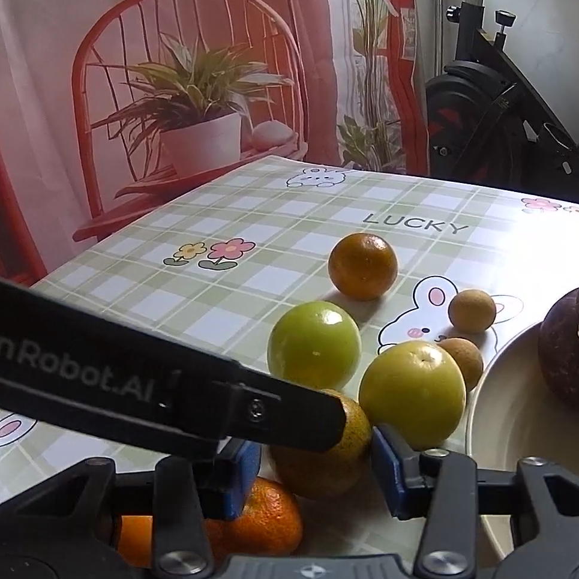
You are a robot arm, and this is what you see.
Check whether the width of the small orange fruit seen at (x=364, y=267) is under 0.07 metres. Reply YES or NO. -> YES
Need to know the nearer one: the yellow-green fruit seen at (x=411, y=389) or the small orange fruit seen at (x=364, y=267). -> the yellow-green fruit
